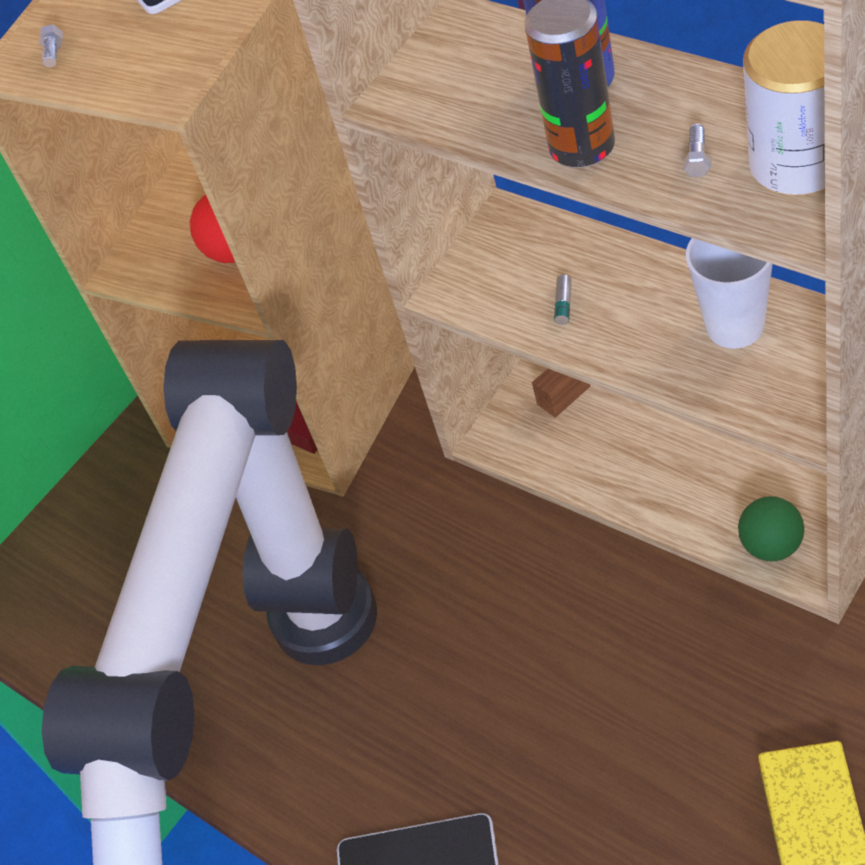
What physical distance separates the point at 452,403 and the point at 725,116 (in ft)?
1.75

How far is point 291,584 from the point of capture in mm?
1550

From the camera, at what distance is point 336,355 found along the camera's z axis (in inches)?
65.47

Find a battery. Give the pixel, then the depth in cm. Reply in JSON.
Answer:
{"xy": [562, 299], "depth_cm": 149.8}

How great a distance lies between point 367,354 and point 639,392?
1.281 ft

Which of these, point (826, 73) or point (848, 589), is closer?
point (826, 73)

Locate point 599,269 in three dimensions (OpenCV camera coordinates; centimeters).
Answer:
(15.9, -15.5, 153.0)

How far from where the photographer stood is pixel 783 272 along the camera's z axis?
2734mm

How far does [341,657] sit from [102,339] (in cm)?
47.4

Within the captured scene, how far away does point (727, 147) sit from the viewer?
1.25 meters

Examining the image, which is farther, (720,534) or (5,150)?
(720,534)

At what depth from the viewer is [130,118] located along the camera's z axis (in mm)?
1347

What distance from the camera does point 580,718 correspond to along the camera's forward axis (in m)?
1.54

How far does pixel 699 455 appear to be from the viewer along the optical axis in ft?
5.52

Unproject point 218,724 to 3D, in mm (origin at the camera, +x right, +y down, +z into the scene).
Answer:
(-215, 294, 1619)

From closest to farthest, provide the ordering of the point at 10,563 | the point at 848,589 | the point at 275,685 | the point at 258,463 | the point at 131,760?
the point at 131,760 < the point at 258,463 < the point at 848,589 < the point at 275,685 < the point at 10,563

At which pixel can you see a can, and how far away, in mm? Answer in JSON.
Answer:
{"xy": [571, 80], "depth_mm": 1188}

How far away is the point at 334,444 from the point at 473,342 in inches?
7.17

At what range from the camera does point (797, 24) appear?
115.1cm
